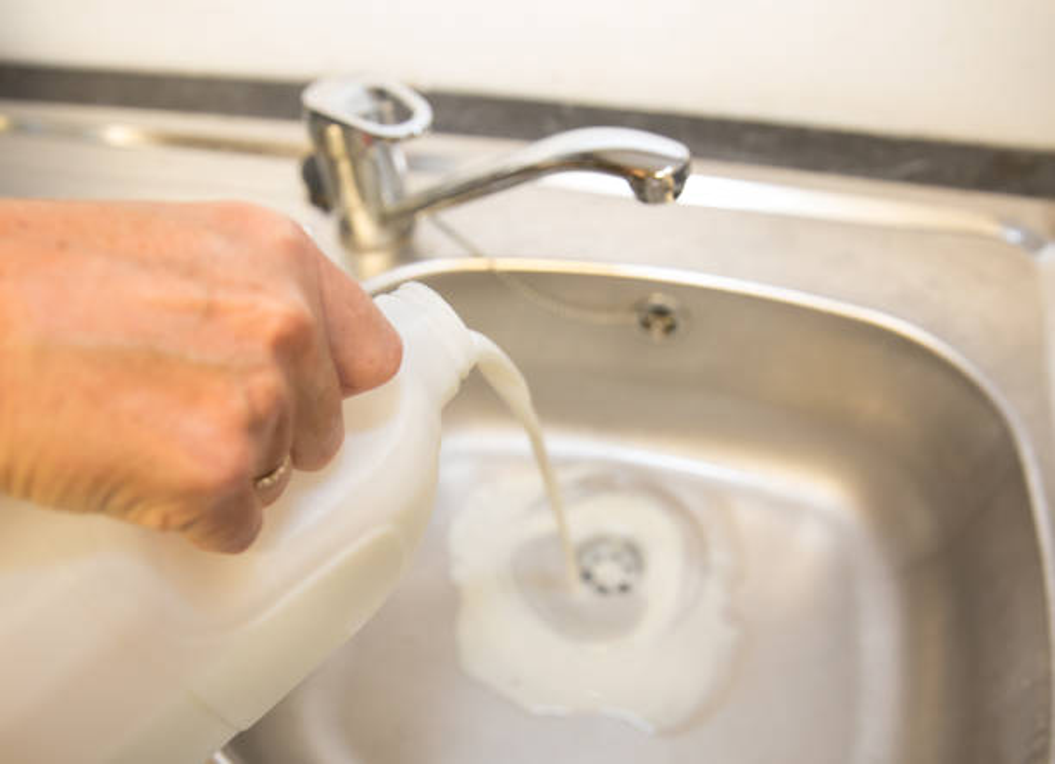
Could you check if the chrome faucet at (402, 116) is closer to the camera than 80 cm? yes
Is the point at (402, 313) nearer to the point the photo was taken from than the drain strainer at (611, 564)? yes
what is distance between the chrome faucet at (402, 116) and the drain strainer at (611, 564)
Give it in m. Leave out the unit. 0.267
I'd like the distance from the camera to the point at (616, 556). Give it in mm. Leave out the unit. 633
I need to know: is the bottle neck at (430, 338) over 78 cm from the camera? no
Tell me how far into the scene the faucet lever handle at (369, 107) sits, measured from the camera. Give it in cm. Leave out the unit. 53.6
